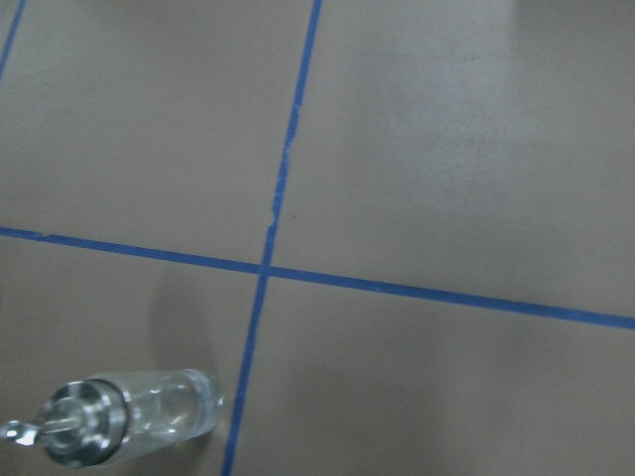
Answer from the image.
I want to know how far the spot at pixel (462, 400) is from the camera. [inches]
15.5 inches.
I want to know how far the spot at pixel (149, 82) is from the camera. [inches]
20.9 inches.
I want to know how far the spot at pixel (265, 67) is from the camera. [inches]
19.9 inches.
